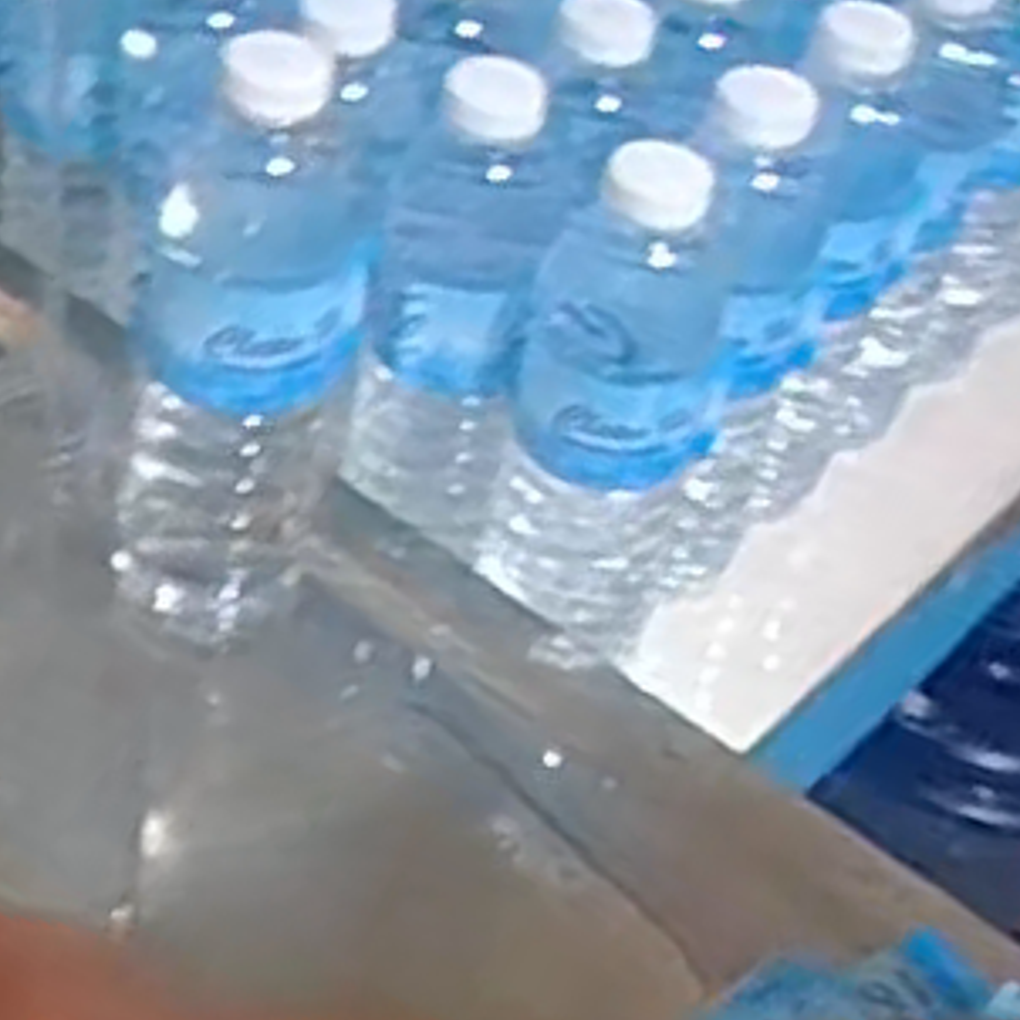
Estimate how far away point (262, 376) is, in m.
0.615
